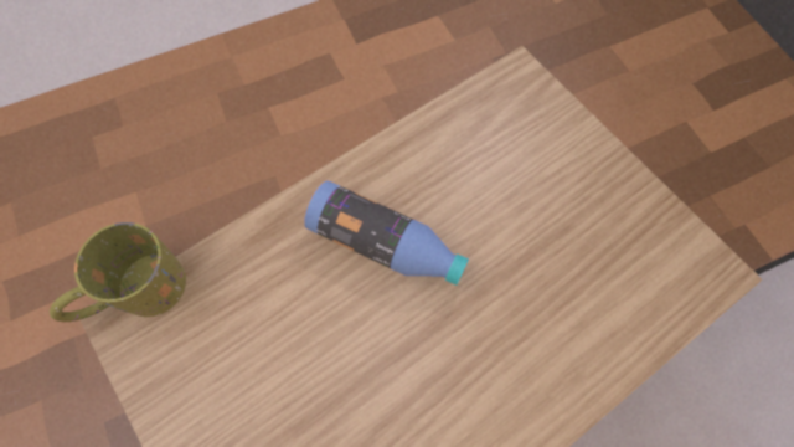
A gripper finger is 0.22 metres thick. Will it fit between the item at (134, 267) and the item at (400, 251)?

no

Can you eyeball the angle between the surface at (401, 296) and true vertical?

90 degrees

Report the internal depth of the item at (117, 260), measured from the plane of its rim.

0.07 metres

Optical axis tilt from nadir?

23 degrees

